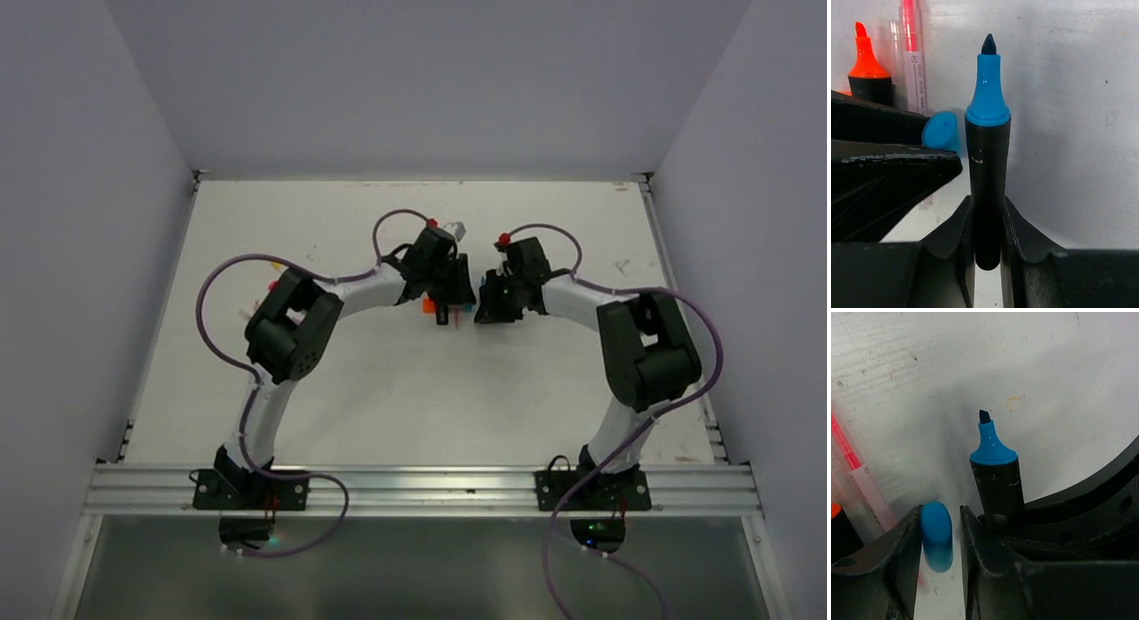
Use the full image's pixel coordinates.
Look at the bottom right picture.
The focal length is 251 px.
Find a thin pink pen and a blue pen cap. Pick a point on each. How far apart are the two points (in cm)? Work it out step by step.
Thin pink pen: pixel (846, 454), depth ≈ 12.6 cm
Blue pen cap: pixel (936, 535), depth ≈ 12.3 cm
Difference across the image ≈ 6.1 cm
Depth difference = 12.6 - 12.3 = 0.3 cm
Distance = √(difference across the image² + depth difference²) = √(6.1² + 0.3²) = 6.1 cm
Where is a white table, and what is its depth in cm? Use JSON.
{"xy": [1038, 364], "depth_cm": 19.5}
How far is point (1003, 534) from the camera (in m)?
0.145
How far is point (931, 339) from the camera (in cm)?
14.4
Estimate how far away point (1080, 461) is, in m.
0.254
